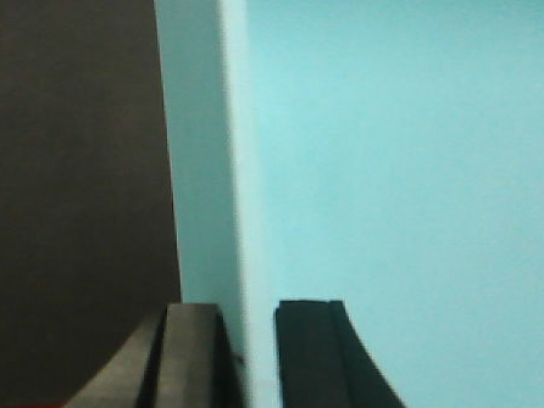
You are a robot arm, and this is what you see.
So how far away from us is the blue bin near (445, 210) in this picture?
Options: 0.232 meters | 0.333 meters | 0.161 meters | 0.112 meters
0.232 meters
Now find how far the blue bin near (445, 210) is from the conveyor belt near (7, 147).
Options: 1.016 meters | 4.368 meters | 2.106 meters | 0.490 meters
0.490 meters
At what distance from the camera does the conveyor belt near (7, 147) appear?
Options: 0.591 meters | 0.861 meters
0.591 meters
